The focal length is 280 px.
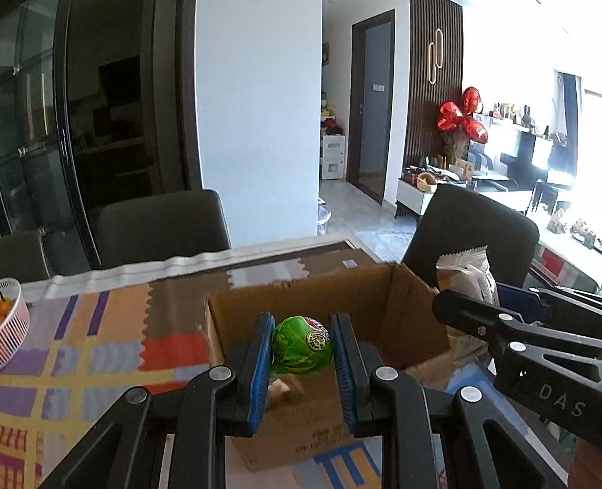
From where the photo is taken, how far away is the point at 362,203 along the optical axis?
9.969 ft

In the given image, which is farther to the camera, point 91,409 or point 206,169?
point 206,169

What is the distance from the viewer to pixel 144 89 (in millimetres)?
1185

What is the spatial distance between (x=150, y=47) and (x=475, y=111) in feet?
9.153

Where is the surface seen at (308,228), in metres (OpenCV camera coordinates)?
(0.042, -0.089, 1.611)

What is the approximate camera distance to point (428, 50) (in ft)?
6.122

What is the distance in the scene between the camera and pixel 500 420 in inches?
2.02

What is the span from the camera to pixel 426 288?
0.956 feet

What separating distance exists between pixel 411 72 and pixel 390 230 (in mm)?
1466

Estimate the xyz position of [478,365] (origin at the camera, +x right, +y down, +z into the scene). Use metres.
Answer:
(0.279, 0.189, 0.348)

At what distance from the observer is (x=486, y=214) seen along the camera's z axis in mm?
658

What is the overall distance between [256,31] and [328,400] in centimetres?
139.1

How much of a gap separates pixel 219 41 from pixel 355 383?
1.375 meters

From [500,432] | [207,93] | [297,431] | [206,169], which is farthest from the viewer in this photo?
[206,169]

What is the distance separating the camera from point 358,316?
36.0cm

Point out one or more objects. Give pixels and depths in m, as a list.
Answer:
- cardboard box (402, 305): 0.335 m
- round green candy (302, 345): 0.108 m
- patterned tablecloth (77, 351): 0.350 m

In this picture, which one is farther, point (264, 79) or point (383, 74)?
point (383, 74)

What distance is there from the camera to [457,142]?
2.284 metres
